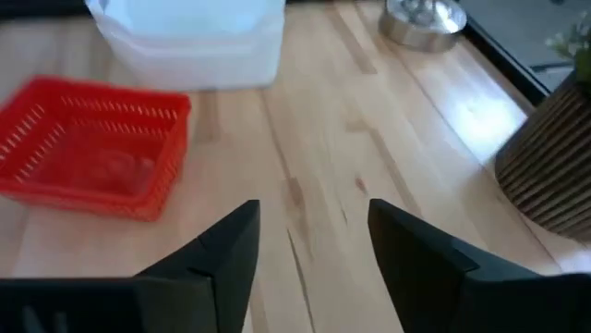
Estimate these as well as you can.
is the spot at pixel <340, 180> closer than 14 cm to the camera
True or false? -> false
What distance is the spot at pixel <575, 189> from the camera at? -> 24.8 cm
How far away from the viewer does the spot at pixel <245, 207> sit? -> 9.9 cm
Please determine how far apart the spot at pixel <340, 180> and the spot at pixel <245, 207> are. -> 21.4 cm
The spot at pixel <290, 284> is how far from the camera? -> 24.2 cm
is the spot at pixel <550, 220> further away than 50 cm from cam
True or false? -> false
